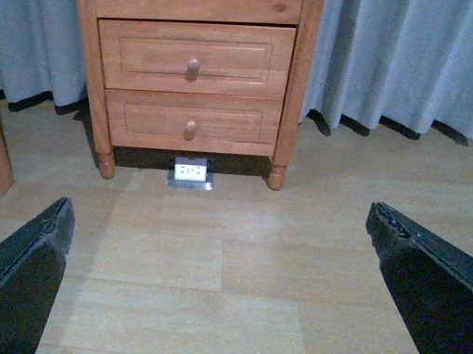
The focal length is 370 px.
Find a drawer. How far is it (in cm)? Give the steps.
Pixel: (159, 56)
Endpoints: (102, 53), (288, 63)
Size in pixels = √((288 - 102)² + (63 - 53)²) = 186 px
Physical size ≈ 36.4 cm
Depth = focal length × physical size / size in pixels = 370 × 36.4 / 186 = 72.4 cm
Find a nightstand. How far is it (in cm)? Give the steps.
Pixel: (199, 44)
Endpoints: (84, 57), (308, 72)
Size in pixels = √((308 - 84)² + (72 - 57)²) = 225 px
Physical size ≈ 43.7 cm
Depth = focal length × physical size / size in pixels = 370 × 43.7 / 225 = 71.9 cm
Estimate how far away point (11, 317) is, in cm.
7.3
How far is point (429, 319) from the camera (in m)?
0.080
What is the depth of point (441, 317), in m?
0.077
